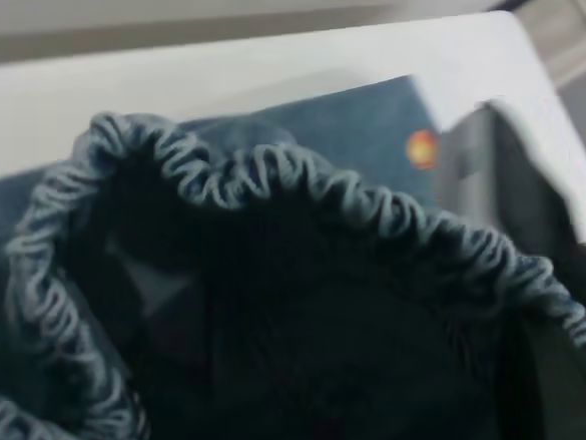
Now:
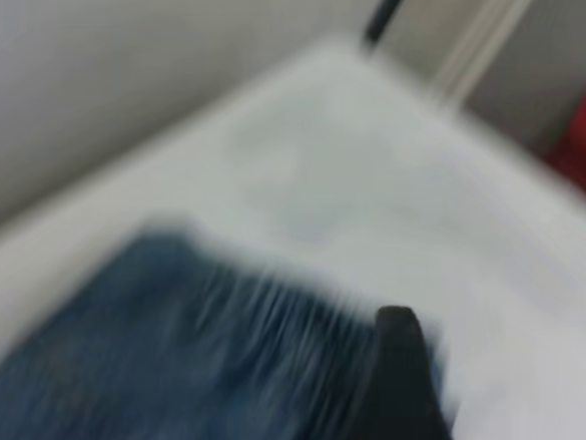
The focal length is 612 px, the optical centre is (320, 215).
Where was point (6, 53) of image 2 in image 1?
out of view
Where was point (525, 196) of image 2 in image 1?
out of view
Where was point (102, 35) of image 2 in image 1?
out of view
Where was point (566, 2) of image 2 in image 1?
out of view
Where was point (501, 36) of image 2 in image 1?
[565, 80]
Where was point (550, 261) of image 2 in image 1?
out of view
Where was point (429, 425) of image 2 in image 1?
on the gripper
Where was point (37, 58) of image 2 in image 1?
out of view
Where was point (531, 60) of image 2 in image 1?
hidden
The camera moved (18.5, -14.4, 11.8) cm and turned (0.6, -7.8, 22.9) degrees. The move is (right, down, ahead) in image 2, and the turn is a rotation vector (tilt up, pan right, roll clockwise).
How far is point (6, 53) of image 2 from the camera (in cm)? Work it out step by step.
In image 1: out of view, so can't triangulate
Estimated depth ~ 37.7 cm
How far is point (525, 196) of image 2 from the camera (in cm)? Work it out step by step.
In image 1: out of view, so can't triangulate
Estimated depth ~ 52.7 cm
